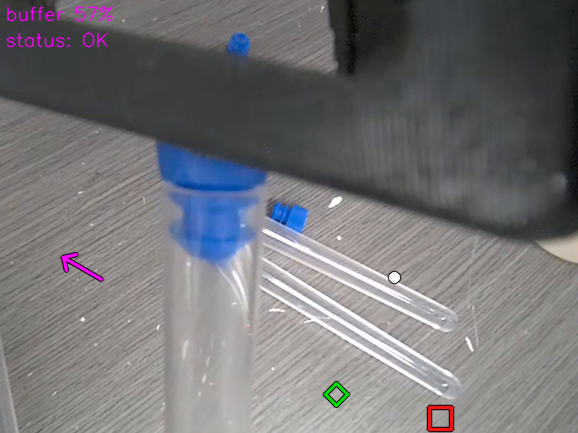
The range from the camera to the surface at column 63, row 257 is 24.4 centimetres.
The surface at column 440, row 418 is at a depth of 29.9 centimetres.
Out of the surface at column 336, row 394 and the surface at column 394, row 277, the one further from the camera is the surface at column 394, row 277.
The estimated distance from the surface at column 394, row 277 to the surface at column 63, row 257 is 20.1 centimetres.
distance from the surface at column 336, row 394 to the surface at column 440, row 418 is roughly 6.5 centimetres
